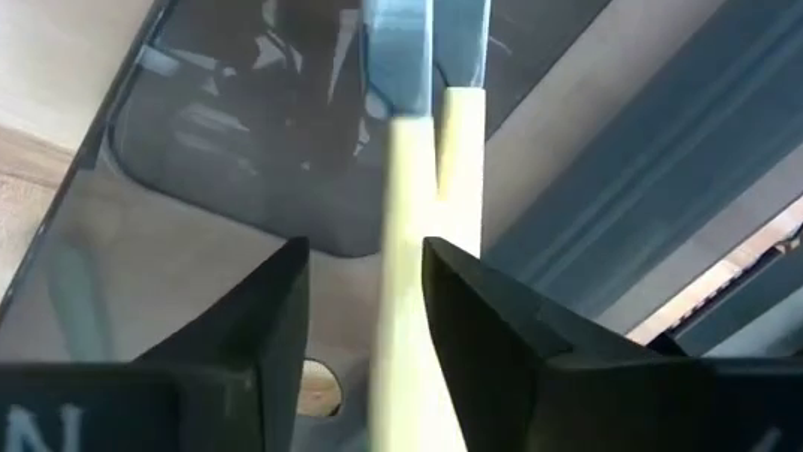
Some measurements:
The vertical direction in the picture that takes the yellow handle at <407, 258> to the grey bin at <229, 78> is up.
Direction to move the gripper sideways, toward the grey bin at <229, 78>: left.
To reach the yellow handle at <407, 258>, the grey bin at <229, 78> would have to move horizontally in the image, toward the right.
